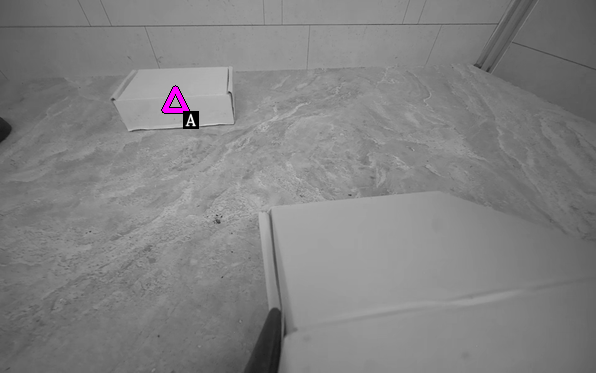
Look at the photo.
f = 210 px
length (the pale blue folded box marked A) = 15.5 centimeters
